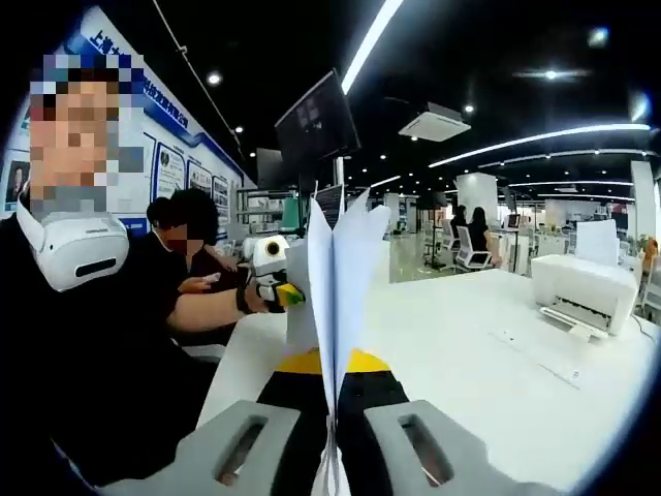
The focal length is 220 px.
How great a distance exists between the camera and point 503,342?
330 mm

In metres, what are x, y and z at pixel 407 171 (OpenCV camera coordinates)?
(1.937, -2.048, 5.057)

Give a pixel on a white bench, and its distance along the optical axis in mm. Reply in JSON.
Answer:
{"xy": [465, 350], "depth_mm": 341}

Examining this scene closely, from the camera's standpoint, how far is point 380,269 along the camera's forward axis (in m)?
2.219

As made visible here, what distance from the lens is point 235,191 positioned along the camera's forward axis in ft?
14.945

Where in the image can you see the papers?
(336, 301)

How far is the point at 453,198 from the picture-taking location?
16.765 feet

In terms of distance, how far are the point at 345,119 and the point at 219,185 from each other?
3.621 meters

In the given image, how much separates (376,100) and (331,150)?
106.89 inches

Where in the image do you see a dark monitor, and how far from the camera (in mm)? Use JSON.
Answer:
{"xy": [316, 124], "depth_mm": 817}

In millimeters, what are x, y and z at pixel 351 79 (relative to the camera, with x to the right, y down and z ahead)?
(216, -1841, 1784)

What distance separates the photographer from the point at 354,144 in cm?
70.8

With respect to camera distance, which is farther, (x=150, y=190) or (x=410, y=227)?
(x=410, y=227)

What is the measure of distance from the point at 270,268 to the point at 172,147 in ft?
8.036

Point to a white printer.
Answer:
(584, 288)

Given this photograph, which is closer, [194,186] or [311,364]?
[311,364]

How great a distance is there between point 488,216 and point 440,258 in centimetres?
238.2

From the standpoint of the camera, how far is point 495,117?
231.6 centimetres

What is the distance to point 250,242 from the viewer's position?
0.383 metres

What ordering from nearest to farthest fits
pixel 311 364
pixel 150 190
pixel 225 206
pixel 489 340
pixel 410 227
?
pixel 311 364
pixel 489 340
pixel 150 190
pixel 225 206
pixel 410 227

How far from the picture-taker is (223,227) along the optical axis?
3.854 meters

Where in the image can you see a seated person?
(192, 253)
